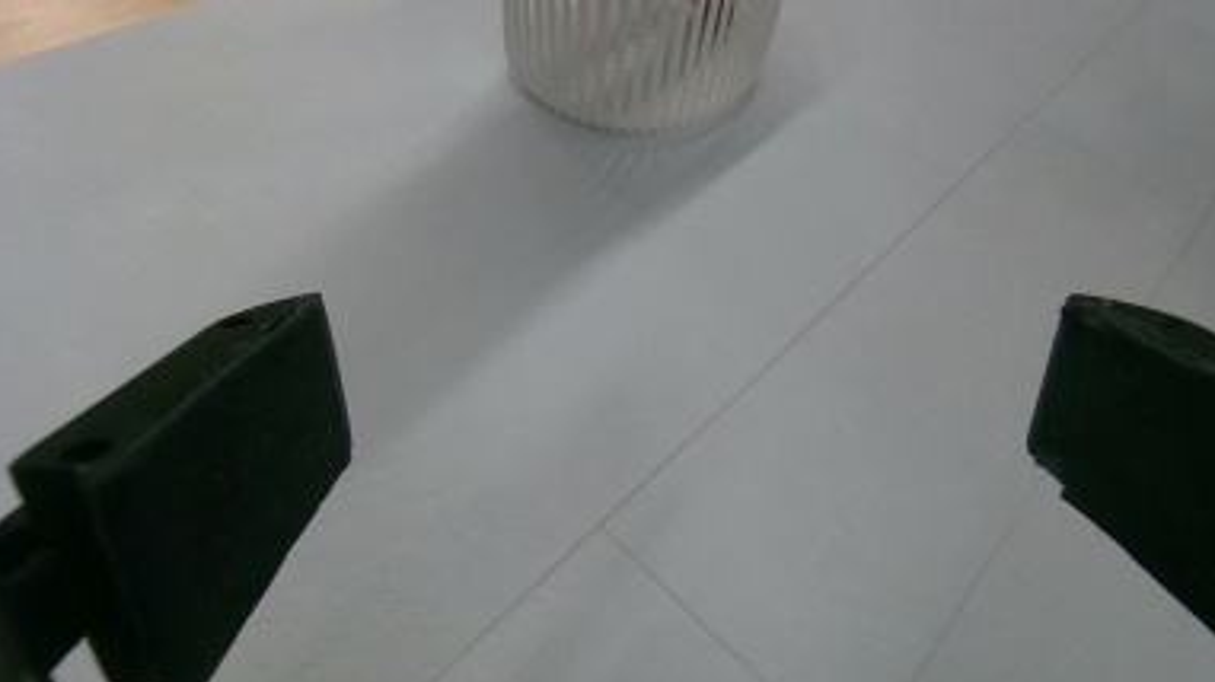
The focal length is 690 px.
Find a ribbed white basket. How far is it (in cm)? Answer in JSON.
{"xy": [639, 62], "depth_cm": 26.5}
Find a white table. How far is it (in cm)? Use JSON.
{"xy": [448, 320], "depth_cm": 23.5}
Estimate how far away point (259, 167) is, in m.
0.262
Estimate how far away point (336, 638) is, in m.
0.178
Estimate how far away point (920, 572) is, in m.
0.208
